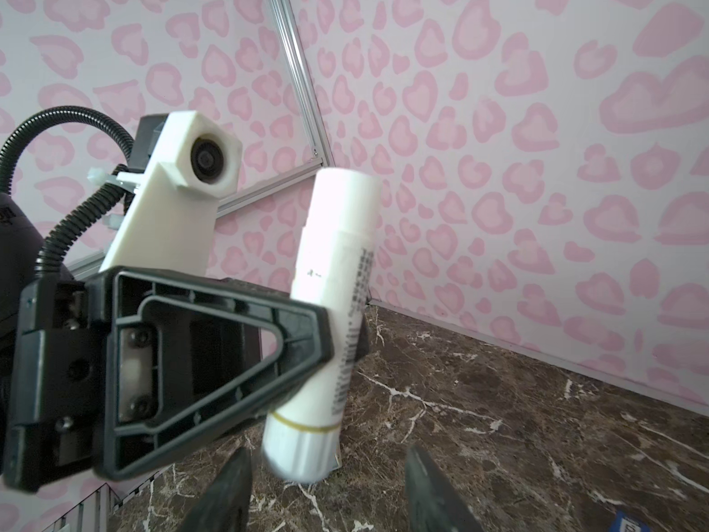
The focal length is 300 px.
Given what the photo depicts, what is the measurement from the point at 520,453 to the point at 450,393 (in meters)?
0.131

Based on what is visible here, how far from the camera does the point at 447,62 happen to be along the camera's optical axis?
50.9cm

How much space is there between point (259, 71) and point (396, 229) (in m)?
0.466

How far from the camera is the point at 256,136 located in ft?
2.272

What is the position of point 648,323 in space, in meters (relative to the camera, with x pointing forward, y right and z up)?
(0.468, 0.408, -0.075)

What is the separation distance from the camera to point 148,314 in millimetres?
101

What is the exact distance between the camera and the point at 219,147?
5.94 inches

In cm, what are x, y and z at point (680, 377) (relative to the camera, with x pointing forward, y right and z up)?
(46.9, 45.0, -14.5)

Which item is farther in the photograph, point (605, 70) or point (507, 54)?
point (507, 54)

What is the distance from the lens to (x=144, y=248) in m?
0.125

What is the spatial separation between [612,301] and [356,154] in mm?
538

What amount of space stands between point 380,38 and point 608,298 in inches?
21.86

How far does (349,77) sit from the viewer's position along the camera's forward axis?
653mm

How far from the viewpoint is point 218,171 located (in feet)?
0.496

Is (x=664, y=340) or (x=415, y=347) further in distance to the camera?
(x=415, y=347)

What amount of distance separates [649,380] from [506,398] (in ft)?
0.649

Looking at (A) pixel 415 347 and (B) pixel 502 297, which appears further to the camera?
(A) pixel 415 347

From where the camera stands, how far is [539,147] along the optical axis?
18.53 inches

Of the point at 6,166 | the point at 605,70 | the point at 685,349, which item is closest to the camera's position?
the point at 6,166

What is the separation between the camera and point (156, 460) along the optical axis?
92 mm

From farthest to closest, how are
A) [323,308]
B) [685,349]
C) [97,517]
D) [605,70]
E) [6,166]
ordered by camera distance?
[97,517] → [685,349] → [605,70] → [6,166] → [323,308]

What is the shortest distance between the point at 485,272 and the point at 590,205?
0.200 meters

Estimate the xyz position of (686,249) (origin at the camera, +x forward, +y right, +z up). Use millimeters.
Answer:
(409, 399, 19)
